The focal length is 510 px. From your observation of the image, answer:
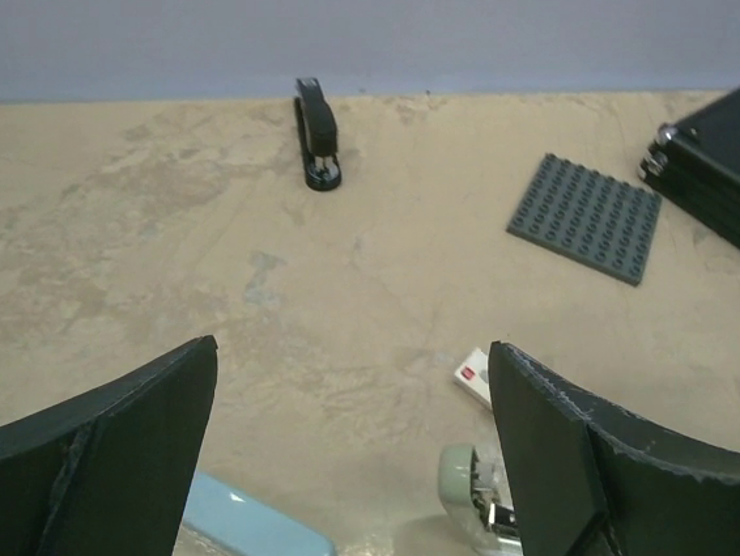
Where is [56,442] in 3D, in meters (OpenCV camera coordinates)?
(-0.047, 0.025, 0.077)

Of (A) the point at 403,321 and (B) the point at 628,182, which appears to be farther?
(B) the point at 628,182

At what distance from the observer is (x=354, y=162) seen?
529mm

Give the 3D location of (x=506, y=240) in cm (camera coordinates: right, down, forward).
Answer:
(12.8, -3.6, 47.5)

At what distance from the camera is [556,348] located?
0.407m

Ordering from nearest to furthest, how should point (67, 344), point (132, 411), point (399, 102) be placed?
point (132, 411)
point (67, 344)
point (399, 102)

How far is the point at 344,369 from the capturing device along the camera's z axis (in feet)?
1.263

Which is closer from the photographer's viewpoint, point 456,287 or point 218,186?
point 456,287

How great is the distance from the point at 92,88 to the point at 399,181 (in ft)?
1.227

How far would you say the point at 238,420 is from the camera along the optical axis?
0.356m

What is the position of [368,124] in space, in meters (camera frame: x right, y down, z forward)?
(-0.002, -0.172, 0.571)

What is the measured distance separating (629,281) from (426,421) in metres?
0.232

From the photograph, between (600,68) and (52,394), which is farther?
(600,68)

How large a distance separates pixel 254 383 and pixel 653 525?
336mm

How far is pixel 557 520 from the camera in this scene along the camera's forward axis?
0.094 m

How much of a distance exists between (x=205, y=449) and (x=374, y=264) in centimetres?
20.0

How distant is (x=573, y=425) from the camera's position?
0.286 ft

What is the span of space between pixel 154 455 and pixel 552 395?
0.083 m

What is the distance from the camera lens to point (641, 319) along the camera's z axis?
1.409ft

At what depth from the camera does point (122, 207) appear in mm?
472

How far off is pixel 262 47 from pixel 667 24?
499 millimetres

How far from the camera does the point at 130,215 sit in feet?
1.531

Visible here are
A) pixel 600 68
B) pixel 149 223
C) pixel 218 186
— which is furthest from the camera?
pixel 600 68
